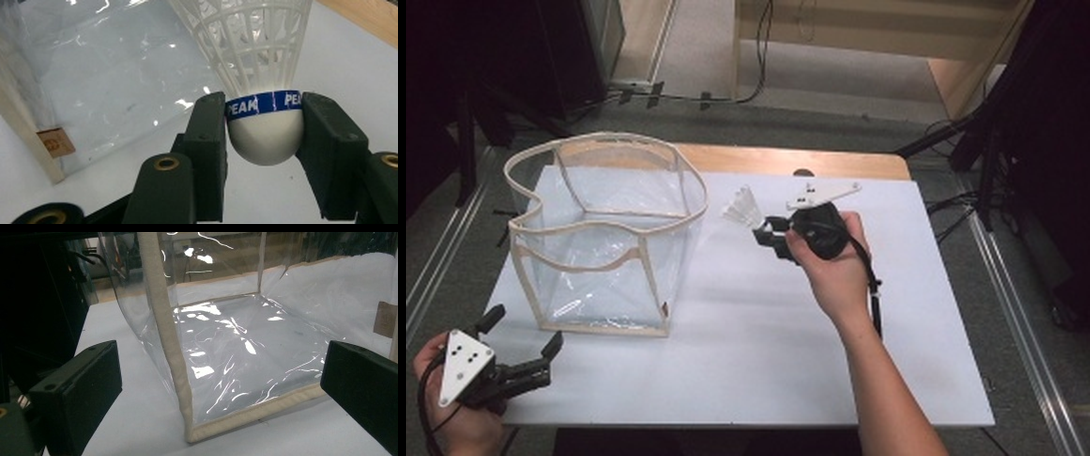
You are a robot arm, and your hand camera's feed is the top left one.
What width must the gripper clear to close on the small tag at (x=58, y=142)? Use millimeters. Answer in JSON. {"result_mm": 18}
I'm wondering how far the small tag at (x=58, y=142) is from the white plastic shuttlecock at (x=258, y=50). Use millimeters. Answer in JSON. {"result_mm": 202}
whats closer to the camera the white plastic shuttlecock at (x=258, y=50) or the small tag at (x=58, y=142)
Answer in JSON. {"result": "white plastic shuttlecock"}
